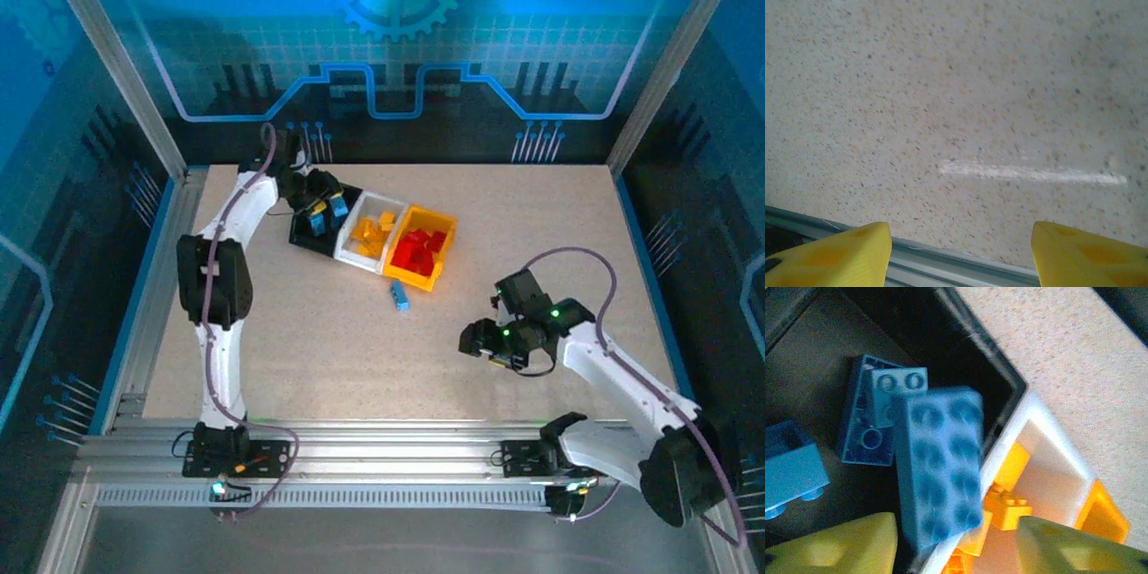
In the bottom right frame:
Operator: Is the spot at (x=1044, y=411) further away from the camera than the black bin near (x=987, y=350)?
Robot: Yes
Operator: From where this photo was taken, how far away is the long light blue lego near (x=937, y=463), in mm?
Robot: 109 mm
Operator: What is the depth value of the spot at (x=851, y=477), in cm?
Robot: 18.6 cm
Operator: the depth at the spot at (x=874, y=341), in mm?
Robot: 178 mm
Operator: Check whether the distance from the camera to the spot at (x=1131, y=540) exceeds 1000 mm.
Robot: No
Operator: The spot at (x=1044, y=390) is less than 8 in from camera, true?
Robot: No
